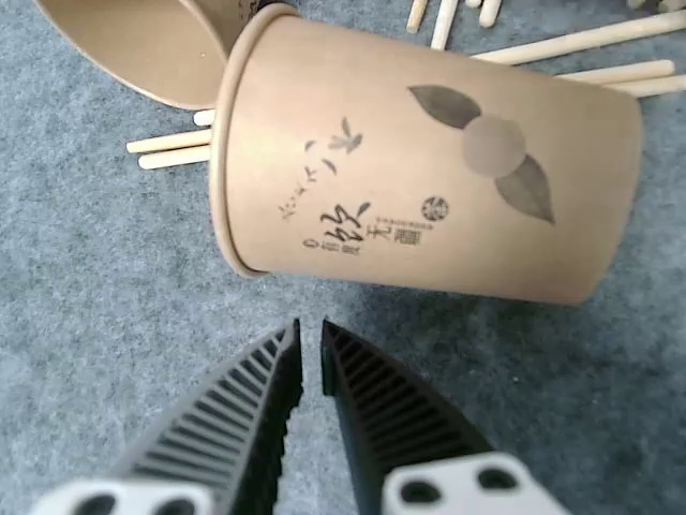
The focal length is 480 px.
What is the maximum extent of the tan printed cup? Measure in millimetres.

81

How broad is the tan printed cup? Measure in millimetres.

50

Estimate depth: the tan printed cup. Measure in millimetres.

91

